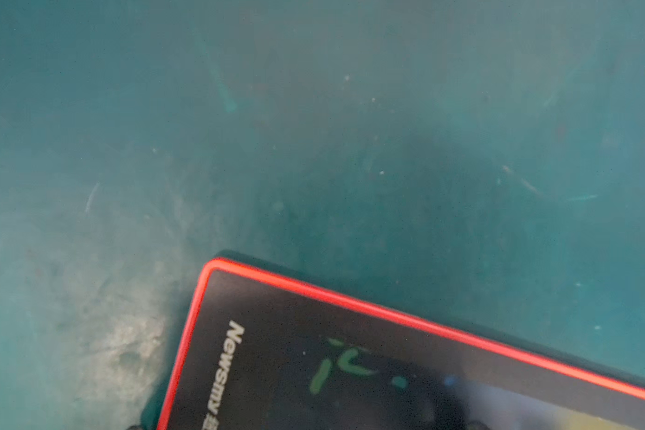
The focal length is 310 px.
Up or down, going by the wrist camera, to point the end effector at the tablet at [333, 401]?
Up.
